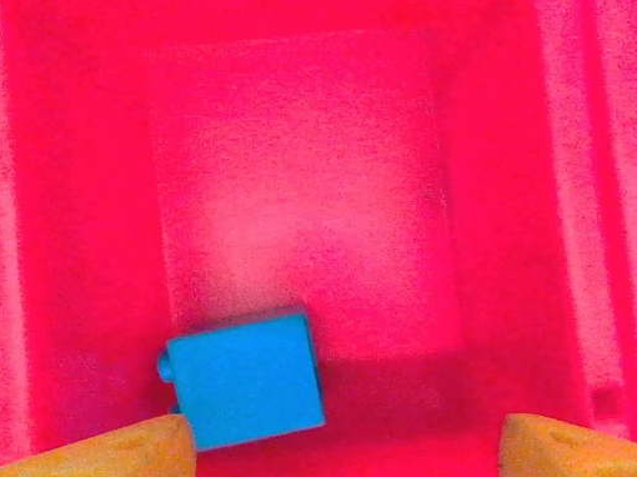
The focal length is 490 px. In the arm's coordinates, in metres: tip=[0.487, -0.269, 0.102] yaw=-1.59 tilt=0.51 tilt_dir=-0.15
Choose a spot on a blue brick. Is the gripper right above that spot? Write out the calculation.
Blue brick: pixel (244, 377)
Going straight down, the gripper lands at: (330, 374)
Gap right in the image ≈ -0.025 m
Gap up in the image ≈ 0.005 m
Image right, in the arm's axes = (cos(yaw), sin(yaw)) = (cos(-1.59), sin(-1.59)) = (-0.019, -1.000)
Image up, in the arm's axes = (-sin(yaw), cos(yaw)) = (1.000, -0.019)
Move = gap right × image right + gap up × image up = -0.025 × (-0.019, -1.000) + 0.005 × (1.000, -0.019) = (0.005, 0.025) m
Goal = tip + move = (0.487, -0.269) + (0.005, 0.025) = (0.492, -0.244) m
Distance to move = √(0.005² + 0.025²) = 0.025 m
Lined up (within 0.02 m)? 0.025 ≥ 0.02, so no
